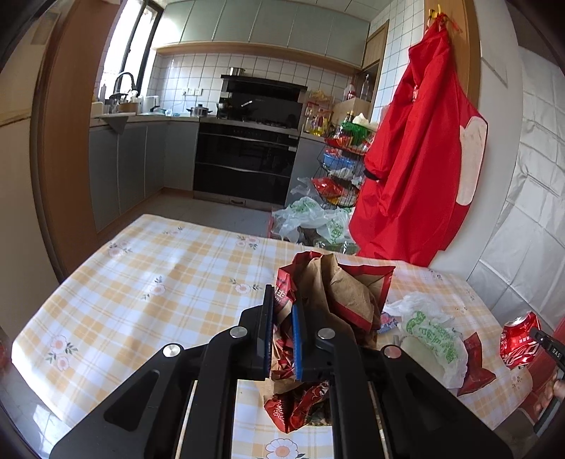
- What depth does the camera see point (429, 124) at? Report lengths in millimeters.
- 440 millimeters
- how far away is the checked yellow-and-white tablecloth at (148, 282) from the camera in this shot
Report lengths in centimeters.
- 35.5 centimeters
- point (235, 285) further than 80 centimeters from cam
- no
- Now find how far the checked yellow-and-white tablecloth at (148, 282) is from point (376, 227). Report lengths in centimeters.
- 70.1 centimeters
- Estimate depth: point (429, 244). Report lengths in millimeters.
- 570 millimeters
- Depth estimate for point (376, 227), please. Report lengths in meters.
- 0.715 meters
